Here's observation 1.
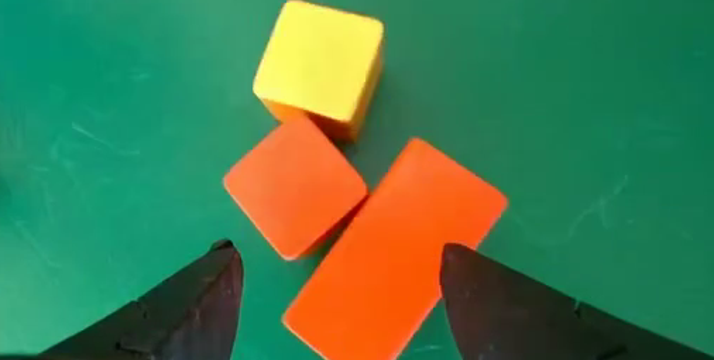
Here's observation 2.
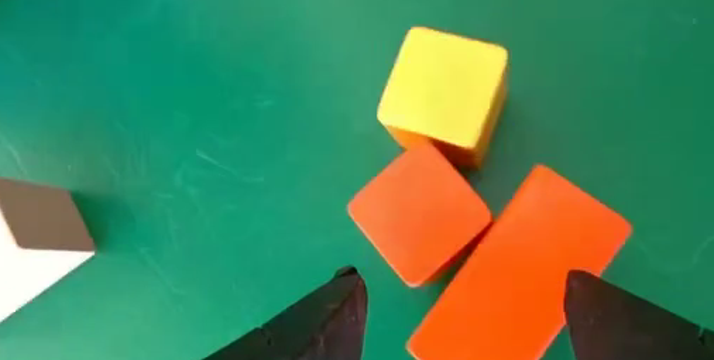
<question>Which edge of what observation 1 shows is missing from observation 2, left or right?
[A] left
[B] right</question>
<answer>B</answer>
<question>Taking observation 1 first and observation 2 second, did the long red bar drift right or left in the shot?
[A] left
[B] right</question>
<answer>B</answer>
